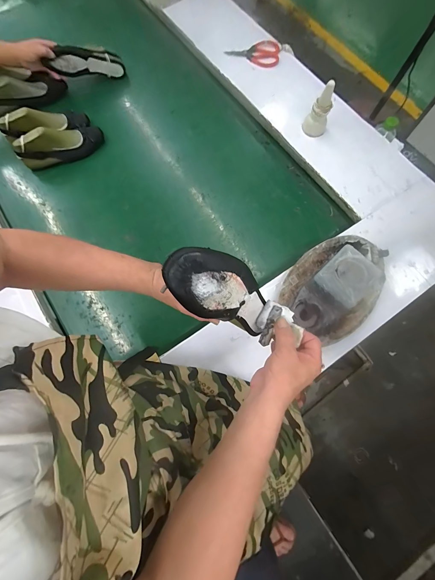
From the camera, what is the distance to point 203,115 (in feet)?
2.909

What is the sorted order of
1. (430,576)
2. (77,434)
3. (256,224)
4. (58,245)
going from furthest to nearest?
1. (430,576)
2. (256,224)
3. (58,245)
4. (77,434)

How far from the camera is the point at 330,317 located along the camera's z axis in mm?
594

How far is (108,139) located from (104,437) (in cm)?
90.8

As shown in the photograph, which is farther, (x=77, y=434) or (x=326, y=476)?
(x=326, y=476)

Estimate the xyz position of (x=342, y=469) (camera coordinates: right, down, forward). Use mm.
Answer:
(596, 857, 1239)

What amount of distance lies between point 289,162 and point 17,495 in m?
0.919

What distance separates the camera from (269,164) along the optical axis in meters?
0.833

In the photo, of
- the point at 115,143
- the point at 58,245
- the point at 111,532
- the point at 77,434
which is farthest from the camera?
the point at 115,143

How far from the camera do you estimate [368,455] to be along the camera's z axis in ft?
3.938

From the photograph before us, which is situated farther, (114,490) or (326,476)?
(326,476)

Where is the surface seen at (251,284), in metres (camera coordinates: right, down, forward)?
(0.045, -0.008, 0.350)

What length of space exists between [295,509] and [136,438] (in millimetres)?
966

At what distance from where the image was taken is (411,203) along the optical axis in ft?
2.406

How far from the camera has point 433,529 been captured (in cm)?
110.1

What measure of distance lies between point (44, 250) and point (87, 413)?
221 mm

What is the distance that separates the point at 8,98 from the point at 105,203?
42.9 centimetres

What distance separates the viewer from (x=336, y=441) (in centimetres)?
127.5

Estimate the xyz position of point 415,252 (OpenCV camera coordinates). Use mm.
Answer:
(529, -101, 694)

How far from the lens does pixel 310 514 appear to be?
0.911m

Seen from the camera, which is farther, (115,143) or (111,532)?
(115,143)

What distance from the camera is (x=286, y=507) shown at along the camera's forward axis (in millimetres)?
934

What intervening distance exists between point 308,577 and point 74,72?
1.820 metres
